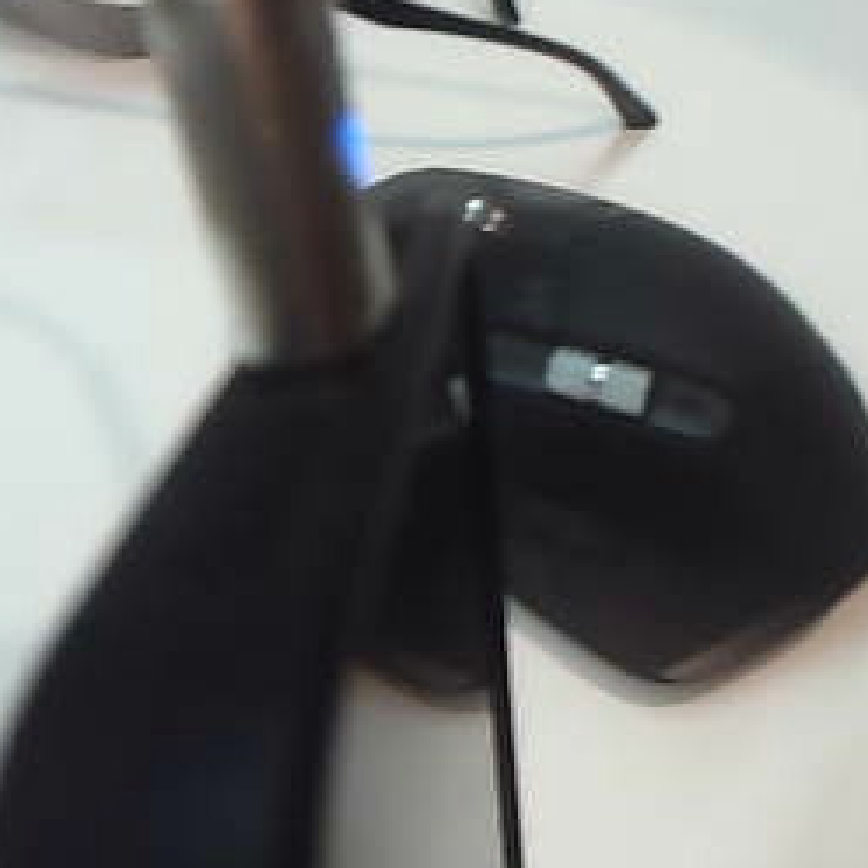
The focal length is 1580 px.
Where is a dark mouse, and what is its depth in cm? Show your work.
Pixel: (694, 481)
Opposite edges: (579, 193), (745, 658)
Span in pixels = √((745 - 579)² + (658 - 193)²) = 494 px
Physical span ≈ 9.1 cm
Distance = focal length · physical span / span in pixels = 1580 · 9.1 / 494 = 29.1 cm
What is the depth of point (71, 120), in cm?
30.6
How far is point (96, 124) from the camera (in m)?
0.308
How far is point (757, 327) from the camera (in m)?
0.280
